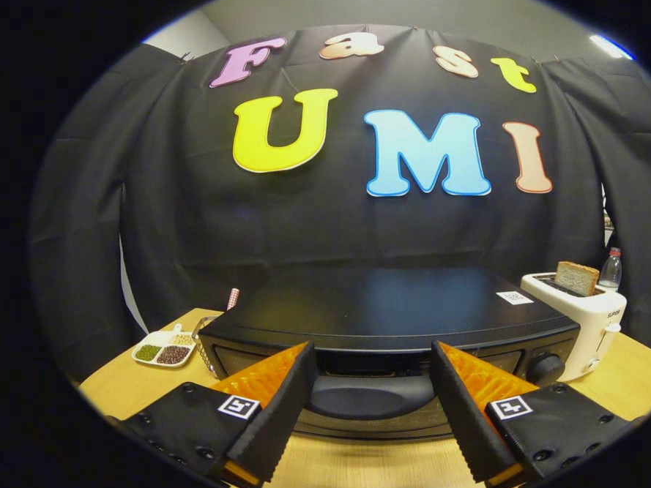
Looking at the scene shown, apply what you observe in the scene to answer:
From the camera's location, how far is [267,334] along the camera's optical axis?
0.172 m

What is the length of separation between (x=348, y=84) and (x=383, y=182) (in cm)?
41.9

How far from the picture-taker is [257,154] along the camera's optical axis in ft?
2.164

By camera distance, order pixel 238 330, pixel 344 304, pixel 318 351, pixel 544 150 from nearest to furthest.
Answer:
pixel 318 351 < pixel 238 330 < pixel 344 304 < pixel 544 150

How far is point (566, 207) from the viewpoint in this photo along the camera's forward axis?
0.498 metres

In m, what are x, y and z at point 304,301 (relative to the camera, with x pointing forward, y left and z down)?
(0.244, 0.023, 0.067)

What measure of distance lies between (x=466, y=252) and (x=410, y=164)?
12.77 inches

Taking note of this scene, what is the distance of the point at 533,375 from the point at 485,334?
0.070 metres

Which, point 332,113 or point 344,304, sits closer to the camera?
point 344,304

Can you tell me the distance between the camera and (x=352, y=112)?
24.21 inches

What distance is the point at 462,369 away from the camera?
91mm

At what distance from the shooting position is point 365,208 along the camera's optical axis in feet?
2.050

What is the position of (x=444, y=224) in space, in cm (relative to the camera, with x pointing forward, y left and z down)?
(59.2, -31.8, -6.6)

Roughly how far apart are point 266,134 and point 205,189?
27.0 centimetres

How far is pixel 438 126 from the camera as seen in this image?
572 millimetres

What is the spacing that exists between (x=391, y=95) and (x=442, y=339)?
2.518ft

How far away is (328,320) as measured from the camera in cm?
19.2

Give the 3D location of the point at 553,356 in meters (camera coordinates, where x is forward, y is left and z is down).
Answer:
(0.106, -0.181, 0.108)

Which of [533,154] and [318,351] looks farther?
[533,154]

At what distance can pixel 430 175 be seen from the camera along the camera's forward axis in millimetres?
586

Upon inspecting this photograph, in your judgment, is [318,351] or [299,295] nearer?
[318,351]

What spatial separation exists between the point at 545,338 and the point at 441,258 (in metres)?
0.515

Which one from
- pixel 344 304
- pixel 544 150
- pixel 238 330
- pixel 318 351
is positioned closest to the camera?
pixel 318 351
